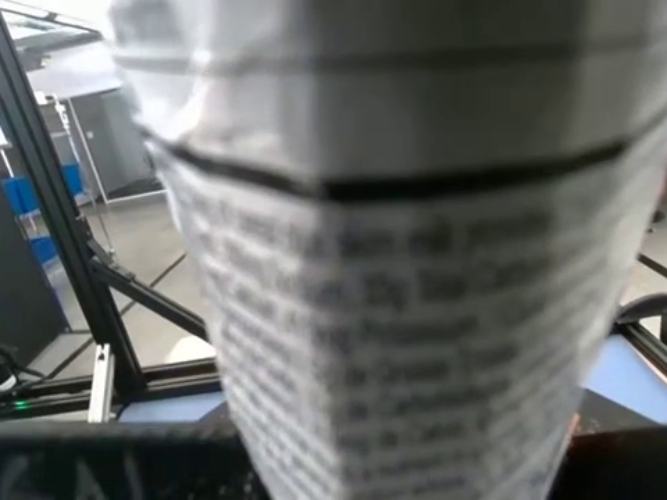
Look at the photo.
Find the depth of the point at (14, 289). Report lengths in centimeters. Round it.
Maybe 275 cm.
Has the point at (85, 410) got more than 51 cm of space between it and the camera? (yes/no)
yes
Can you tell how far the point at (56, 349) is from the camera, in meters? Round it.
2.88 m, roughly.
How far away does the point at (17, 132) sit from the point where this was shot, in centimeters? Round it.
The depth is 55 cm.
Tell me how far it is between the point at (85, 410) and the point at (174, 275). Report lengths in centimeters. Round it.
Approximately 307 cm.
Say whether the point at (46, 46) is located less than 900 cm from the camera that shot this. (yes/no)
yes
